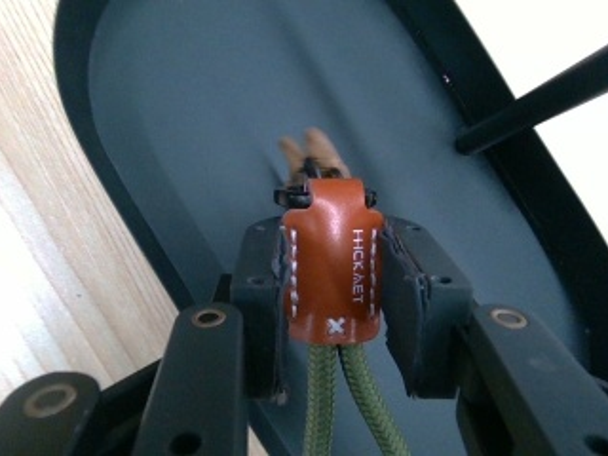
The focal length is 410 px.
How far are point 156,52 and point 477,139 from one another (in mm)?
145

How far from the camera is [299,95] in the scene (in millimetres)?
186

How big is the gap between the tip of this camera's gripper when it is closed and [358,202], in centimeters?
3.1

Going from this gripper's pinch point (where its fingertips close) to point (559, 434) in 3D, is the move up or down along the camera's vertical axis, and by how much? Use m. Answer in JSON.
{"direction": "down", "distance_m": 0.017}

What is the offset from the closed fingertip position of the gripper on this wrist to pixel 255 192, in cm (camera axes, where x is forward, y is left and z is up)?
(6.7, 2.8, 2.2)

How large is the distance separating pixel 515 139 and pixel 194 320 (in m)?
0.161

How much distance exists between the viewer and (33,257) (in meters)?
0.167

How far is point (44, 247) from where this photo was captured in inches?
6.60

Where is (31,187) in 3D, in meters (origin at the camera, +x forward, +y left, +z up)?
(0.169, 0.113, 0.017)

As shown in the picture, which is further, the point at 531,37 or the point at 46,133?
the point at 531,37

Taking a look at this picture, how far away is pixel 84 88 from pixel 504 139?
0.178 m

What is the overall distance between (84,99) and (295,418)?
0.163m

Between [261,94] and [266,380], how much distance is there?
14.1cm

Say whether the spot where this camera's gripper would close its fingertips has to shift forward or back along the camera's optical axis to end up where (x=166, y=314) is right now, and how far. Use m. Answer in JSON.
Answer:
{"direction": "forward", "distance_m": 0.059}

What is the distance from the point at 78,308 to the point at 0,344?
0.033 m

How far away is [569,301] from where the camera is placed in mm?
191

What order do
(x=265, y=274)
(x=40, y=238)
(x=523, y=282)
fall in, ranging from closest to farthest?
(x=265, y=274) → (x=40, y=238) → (x=523, y=282)

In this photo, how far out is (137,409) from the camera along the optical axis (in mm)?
64

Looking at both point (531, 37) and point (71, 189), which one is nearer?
point (71, 189)

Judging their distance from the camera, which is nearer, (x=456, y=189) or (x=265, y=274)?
(x=265, y=274)

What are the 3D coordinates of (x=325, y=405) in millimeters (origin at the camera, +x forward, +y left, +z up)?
(90, -5, -39)

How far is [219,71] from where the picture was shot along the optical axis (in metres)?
0.183

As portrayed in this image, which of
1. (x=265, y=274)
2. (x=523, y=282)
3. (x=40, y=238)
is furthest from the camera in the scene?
(x=523, y=282)

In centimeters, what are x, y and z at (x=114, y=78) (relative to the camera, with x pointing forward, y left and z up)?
(17.7, 8.2, 6.5)

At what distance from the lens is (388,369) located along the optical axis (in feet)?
0.591

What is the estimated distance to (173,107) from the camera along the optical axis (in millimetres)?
179

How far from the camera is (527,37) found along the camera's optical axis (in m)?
0.202
